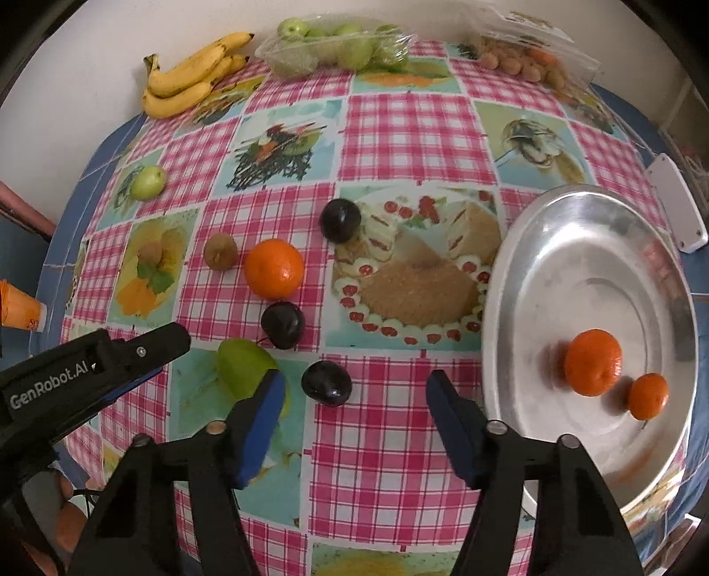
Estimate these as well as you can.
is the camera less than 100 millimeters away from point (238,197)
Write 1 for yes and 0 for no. 0
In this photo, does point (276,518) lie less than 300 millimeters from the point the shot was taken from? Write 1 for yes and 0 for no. 1
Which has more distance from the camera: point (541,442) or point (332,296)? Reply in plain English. Of point (332,296) and point (541,442), the one with the larger depth is point (332,296).
